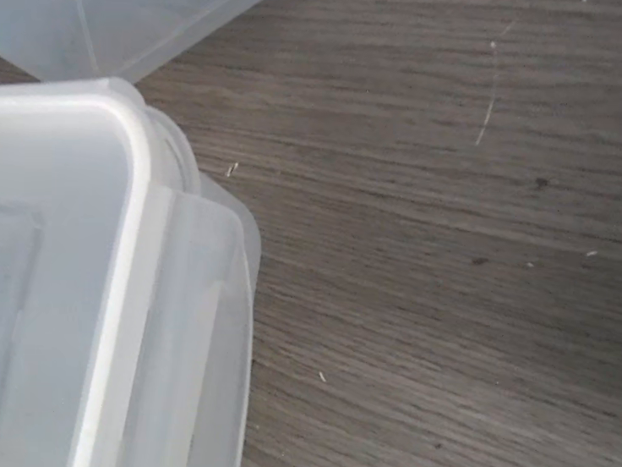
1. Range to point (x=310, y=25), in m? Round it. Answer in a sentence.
In camera coordinates, point (x=310, y=25) has a depth of 0.21 m.
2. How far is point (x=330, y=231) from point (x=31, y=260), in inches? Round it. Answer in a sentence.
The real-world distance between point (x=330, y=231) and point (x=31, y=260) is approximately 4 in.
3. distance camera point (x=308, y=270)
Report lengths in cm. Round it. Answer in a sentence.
The depth of point (x=308, y=270) is 19 cm.
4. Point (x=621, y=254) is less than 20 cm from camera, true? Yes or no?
yes
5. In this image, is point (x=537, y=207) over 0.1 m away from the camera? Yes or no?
yes
